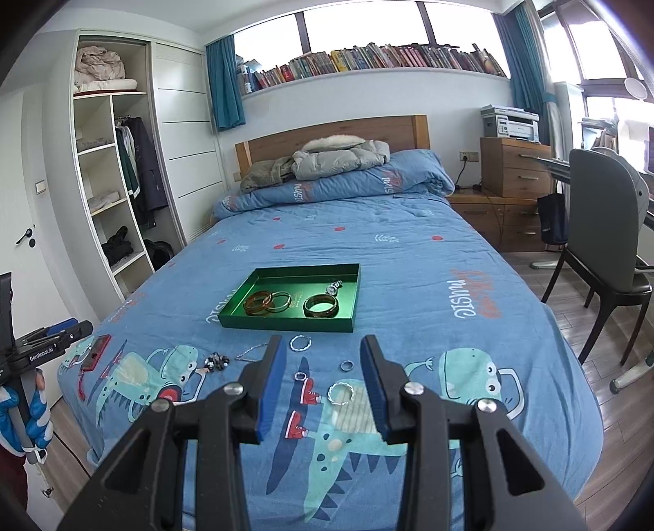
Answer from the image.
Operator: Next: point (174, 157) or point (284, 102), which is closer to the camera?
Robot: point (174, 157)
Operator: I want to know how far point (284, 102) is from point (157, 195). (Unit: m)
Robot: about 1.21 m
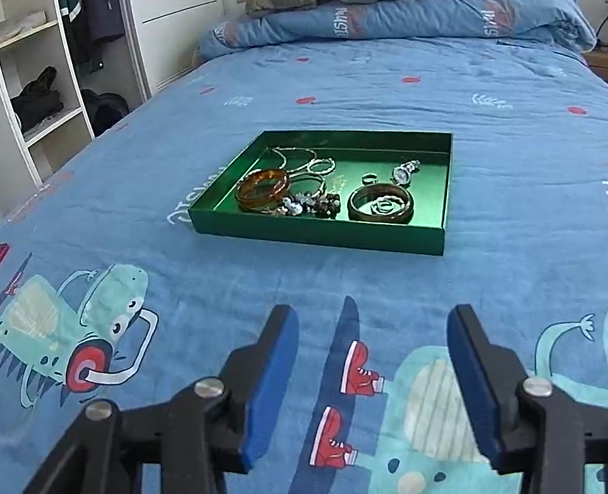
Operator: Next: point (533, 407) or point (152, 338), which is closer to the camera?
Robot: point (533, 407)
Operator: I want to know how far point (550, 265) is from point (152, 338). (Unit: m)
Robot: about 0.40 m
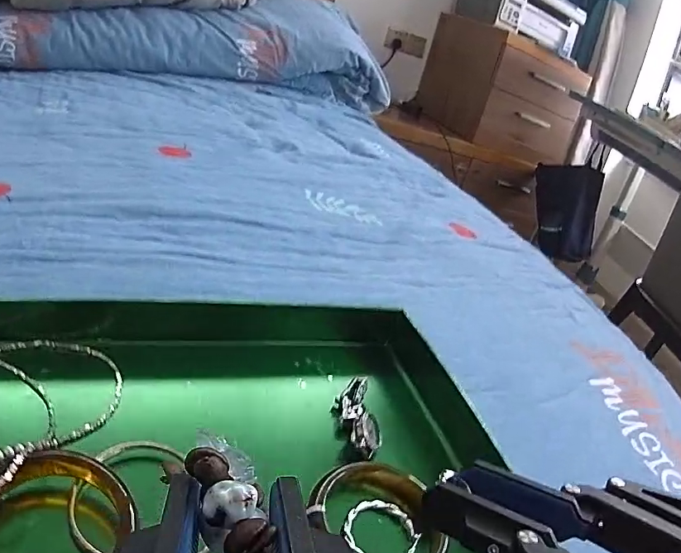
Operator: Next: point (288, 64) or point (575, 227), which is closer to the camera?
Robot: point (288, 64)
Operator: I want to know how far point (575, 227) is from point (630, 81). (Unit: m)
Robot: about 0.76 m
